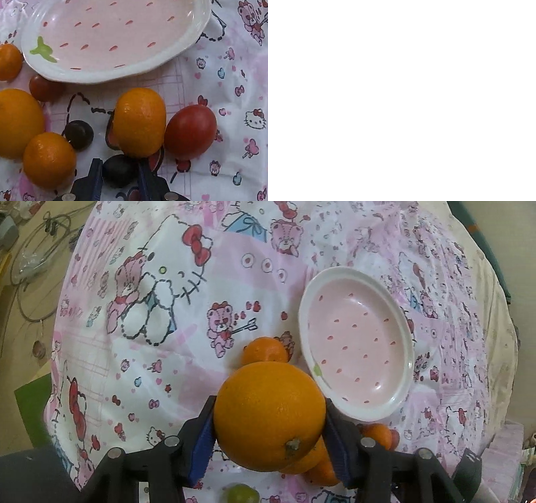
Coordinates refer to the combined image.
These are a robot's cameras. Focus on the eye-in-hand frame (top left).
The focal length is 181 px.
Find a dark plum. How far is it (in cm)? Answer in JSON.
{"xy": [117, 171], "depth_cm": 11.2}
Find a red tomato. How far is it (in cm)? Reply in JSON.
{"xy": [191, 131], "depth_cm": 10.3}
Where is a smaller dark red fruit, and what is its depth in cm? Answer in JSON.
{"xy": [45, 87], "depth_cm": 14.8}
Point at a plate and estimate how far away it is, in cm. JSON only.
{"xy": [115, 20], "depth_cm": 17.5}
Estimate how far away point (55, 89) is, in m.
0.153
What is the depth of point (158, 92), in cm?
13.7
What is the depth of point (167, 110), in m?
0.132
